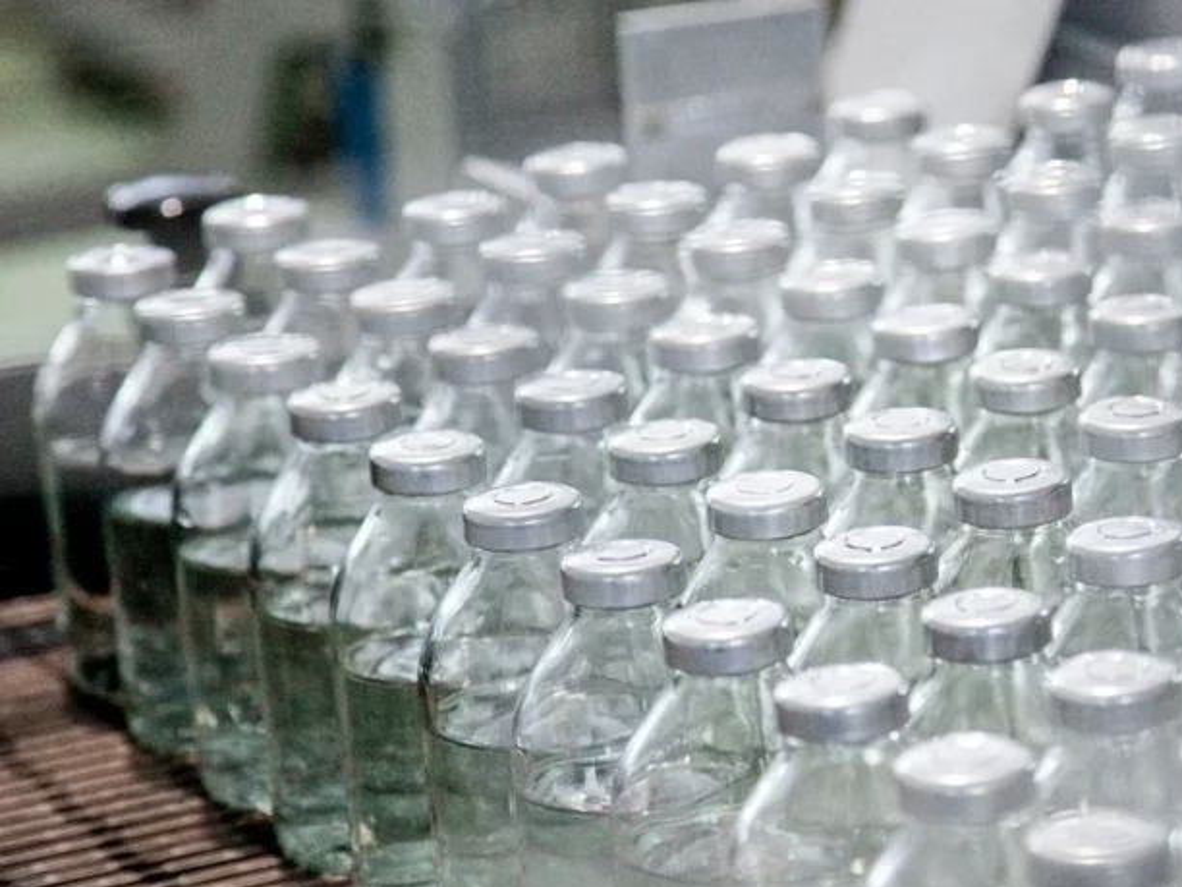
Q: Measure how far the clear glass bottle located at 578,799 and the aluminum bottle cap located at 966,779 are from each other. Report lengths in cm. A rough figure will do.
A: 19
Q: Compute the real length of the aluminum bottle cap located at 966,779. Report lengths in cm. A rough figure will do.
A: 3
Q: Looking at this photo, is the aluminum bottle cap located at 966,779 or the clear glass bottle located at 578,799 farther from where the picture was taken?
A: clear glass bottle
